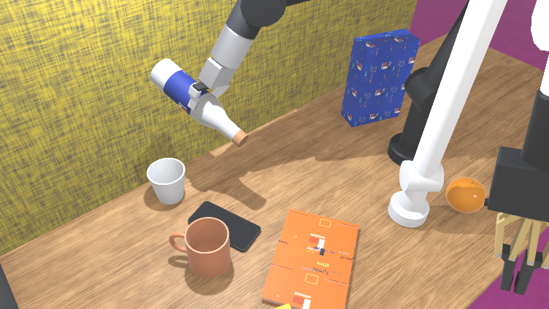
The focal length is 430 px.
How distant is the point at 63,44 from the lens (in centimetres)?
86.0

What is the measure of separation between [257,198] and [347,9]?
758 millimetres

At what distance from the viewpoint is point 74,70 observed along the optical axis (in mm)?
907

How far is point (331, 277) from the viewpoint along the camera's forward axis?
2.671ft

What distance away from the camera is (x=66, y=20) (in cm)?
83.9

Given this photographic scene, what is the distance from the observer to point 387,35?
105.5cm

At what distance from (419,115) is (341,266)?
382 millimetres

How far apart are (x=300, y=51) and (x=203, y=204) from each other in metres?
0.646

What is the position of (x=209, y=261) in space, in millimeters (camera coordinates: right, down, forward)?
(-119, 195, 778)

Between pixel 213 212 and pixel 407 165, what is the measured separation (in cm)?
40.8

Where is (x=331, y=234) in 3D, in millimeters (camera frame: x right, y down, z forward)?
(115, 164, 886)

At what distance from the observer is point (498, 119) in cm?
120.4

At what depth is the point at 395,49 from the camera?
3.386 feet

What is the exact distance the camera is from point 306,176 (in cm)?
102.2

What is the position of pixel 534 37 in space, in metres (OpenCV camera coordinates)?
(0.239, -0.107, 0.411)

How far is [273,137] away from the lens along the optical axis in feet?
3.670

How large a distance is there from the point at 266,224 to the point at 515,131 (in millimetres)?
727

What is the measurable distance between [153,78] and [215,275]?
0.405 metres
